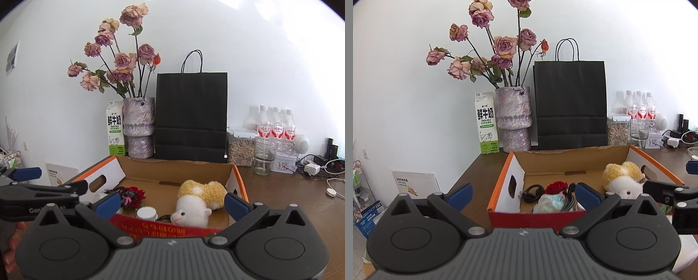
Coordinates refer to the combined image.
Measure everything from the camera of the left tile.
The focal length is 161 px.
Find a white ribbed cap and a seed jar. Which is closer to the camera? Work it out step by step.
White ribbed cap: at (147, 213), depth ~ 28.6 cm
Seed jar: at (240, 148), depth ~ 52.5 cm
Depths: 28.6 < 52.5
Closer: white ribbed cap
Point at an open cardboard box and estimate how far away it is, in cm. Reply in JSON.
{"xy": [176, 170], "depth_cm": 41.4}
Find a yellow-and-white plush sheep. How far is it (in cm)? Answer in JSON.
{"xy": [198, 204], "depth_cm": 26.2}
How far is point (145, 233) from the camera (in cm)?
20.7
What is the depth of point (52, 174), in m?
0.994
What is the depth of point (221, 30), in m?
0.491
